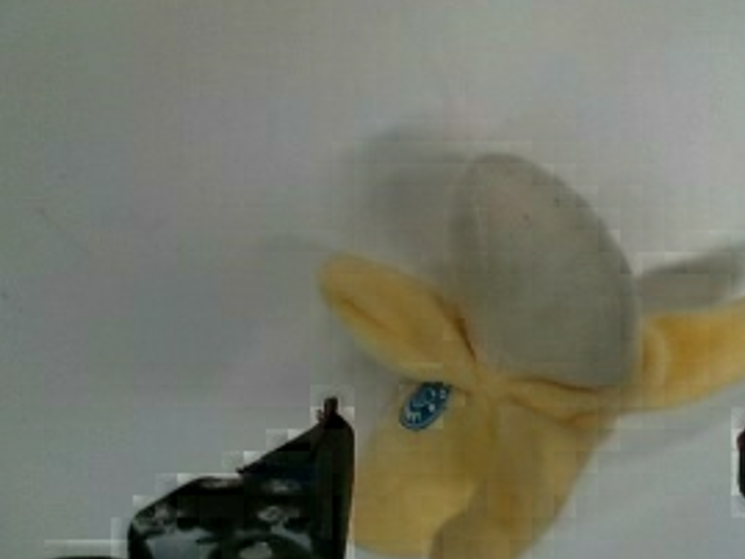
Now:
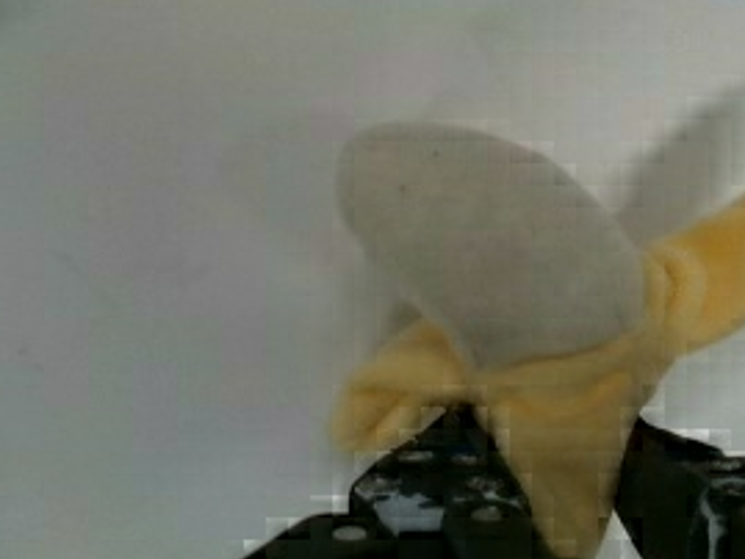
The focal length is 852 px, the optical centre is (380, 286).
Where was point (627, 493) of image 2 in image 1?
moved
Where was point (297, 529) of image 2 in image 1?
on the gripper
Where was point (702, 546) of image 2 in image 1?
on the gripper
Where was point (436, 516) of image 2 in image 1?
on the gripper
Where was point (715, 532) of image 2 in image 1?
on the gripper
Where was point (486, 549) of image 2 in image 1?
on the gripper
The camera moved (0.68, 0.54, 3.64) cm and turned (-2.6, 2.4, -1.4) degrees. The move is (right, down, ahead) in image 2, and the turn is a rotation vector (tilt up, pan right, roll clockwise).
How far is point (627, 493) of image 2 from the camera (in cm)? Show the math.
Match in image 1: it moved, so can't triangulate
Depth by eye ≈ 15.8 cm
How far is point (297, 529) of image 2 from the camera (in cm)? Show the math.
Match in image 1: it moves with the camera, so can't triangulate
Depth by eye ≈ 10.8 cm
